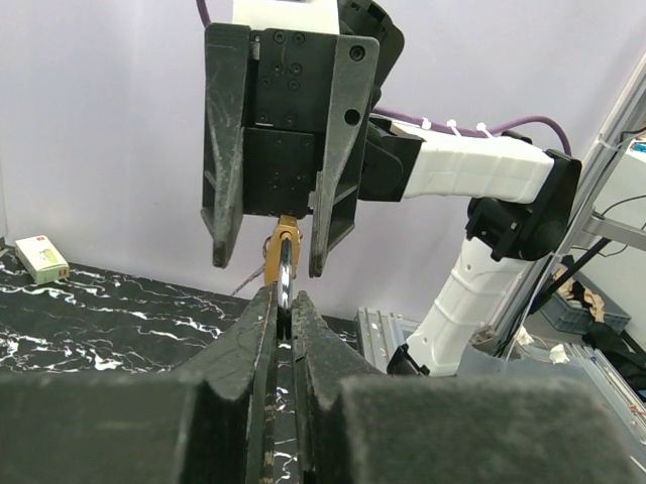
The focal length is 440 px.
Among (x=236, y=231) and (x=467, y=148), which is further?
(x=467, y=148)

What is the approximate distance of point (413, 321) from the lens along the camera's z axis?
0.964 m

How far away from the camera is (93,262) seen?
862 mm

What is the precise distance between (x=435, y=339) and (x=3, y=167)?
0.824 metres

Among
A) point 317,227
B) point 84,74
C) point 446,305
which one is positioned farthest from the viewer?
point 84,74

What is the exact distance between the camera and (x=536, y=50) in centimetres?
71.5

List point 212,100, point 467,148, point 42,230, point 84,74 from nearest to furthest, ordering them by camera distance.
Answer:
point 212,100 < point 467,148 < point 84,74 < point 42,230

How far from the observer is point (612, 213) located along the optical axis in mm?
867

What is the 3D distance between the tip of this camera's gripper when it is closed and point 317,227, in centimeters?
4.7

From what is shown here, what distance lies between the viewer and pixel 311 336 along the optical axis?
0.331ft

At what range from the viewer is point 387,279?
0.912m

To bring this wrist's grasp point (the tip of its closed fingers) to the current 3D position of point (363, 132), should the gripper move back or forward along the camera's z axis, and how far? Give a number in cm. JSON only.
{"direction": "forward", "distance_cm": 7.7}

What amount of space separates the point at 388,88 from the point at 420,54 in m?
0.069

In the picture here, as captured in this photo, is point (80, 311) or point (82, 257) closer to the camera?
point (80, 311)

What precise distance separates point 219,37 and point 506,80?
2.137 feet

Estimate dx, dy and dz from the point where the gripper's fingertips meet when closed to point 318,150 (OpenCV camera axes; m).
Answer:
(0.011, -0.069, 0.091)

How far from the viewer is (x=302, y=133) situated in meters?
0.237

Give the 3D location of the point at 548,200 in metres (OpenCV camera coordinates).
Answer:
(0.235, -0.044, 0.472)

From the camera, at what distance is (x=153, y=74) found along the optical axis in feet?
2.327

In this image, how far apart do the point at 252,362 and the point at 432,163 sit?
34.1 cm

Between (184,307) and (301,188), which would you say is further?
(184,307)

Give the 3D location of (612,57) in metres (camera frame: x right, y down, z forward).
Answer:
(0.457, -0.292, 0.722)

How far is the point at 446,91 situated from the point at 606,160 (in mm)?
294

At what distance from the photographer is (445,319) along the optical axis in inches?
22.71

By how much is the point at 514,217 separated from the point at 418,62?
346 mm

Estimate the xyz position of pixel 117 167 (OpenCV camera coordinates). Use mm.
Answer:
(-380, -137, 781)

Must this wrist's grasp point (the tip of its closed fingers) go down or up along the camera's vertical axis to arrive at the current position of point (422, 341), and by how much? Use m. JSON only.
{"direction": "down", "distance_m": 0.117}
